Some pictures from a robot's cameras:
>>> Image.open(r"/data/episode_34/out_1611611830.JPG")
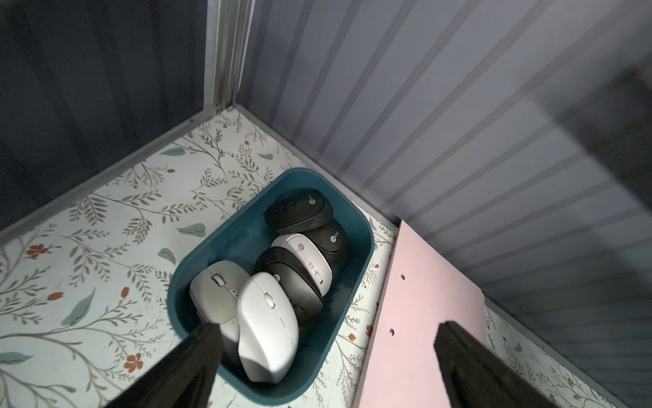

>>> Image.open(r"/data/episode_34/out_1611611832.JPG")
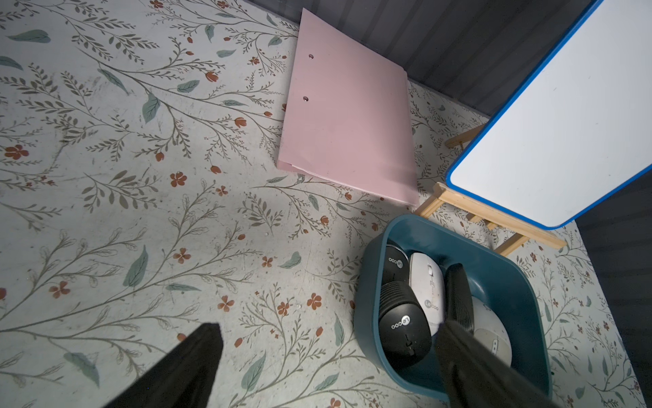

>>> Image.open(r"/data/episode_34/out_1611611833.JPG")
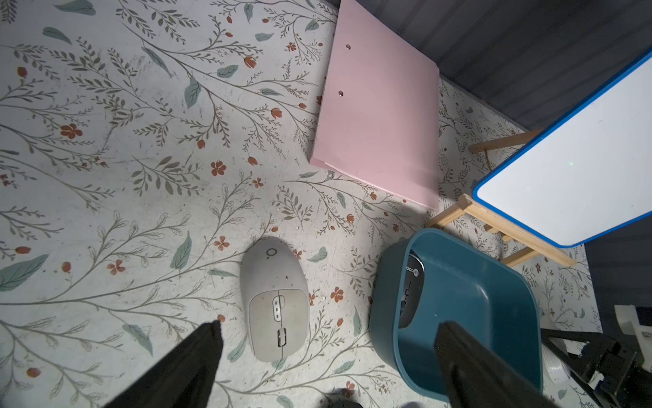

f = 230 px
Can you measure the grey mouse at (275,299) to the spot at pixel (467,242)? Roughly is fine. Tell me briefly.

Approximately 34 cm.

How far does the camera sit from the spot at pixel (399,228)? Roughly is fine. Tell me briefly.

Roughly 34 cm from the viewpoint.

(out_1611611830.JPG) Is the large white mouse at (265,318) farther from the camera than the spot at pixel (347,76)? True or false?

false

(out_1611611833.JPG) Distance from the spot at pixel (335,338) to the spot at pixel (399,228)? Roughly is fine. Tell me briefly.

About 17 cm.

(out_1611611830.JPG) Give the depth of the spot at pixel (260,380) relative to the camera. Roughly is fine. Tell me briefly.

Looks like 23 cm.

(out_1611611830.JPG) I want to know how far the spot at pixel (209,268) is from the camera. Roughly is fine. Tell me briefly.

27 cm from the camera.

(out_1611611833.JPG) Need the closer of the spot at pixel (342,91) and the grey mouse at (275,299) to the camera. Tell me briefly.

The grey mouse at (275,299) is nearer the lens.

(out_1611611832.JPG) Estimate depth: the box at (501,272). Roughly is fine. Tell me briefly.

Approximately 32 cm.

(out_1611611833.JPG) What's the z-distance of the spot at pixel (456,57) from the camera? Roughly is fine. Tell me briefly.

It's 48 cm away.

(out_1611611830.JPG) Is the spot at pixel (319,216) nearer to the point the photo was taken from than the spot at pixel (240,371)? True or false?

false

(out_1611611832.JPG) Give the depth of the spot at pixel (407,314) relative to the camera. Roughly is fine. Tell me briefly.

23 cm, roughly.

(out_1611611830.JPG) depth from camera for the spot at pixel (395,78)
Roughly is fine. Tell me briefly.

Its depth is about 32 cm.

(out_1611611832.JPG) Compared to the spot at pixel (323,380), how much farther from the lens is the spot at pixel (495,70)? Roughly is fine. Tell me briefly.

It's 27 cm deeper.

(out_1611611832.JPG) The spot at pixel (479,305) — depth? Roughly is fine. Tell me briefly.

Around 31 cm.

